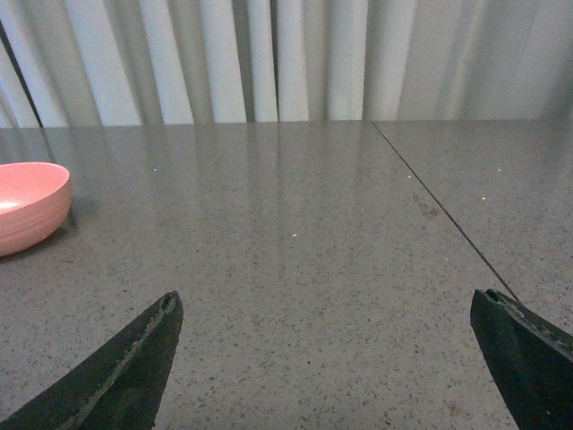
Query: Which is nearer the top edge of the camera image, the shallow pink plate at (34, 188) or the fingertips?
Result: The shallow pink plate at (34, 188)
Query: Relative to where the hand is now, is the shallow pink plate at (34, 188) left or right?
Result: Left
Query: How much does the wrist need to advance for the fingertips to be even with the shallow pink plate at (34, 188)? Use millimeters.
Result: 272 millimeters
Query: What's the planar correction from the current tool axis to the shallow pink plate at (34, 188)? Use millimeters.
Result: Left: 283 millimeters, then down: 93 millimeters
